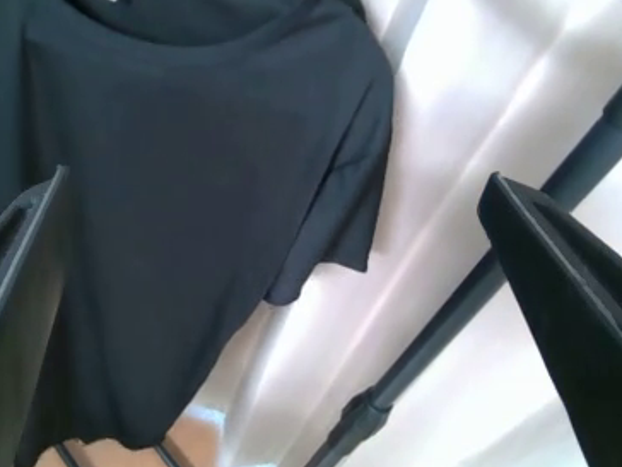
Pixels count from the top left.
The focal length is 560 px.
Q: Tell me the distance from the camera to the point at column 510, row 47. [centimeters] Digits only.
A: 48.3
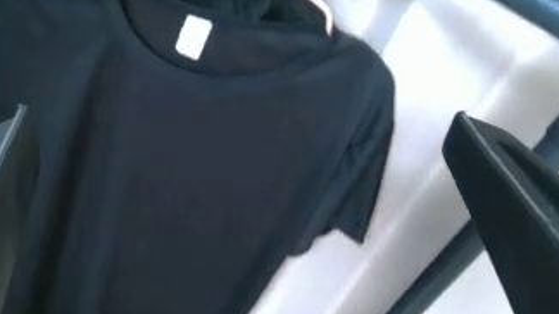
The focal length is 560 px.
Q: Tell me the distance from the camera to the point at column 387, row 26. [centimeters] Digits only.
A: 54.7
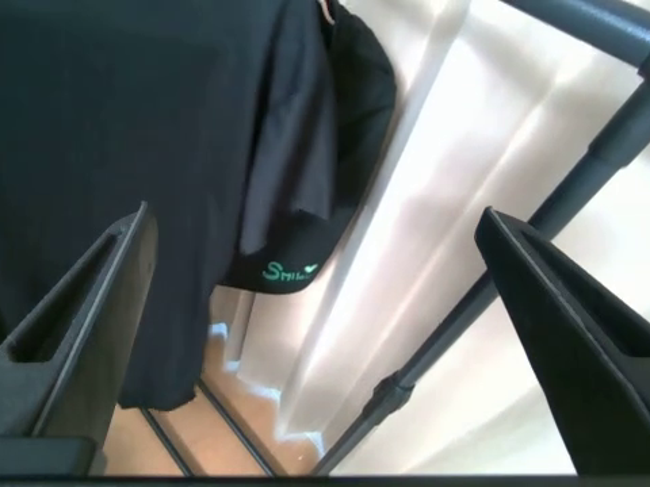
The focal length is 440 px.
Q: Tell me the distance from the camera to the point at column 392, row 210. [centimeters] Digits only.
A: 59.6
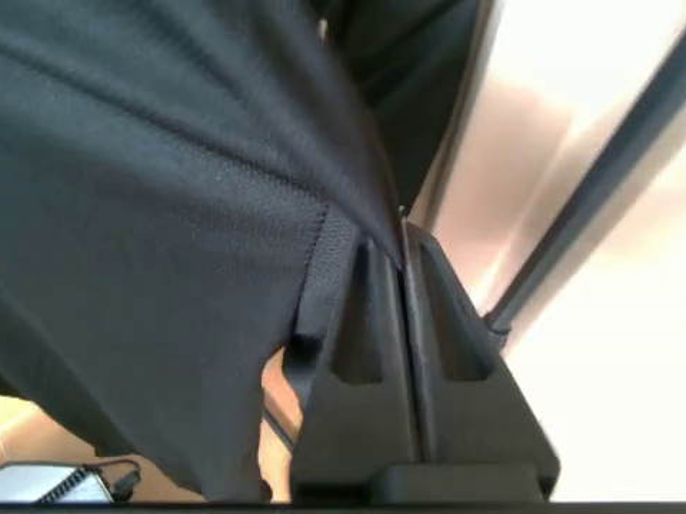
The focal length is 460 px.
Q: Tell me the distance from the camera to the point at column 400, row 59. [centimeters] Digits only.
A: 46.7
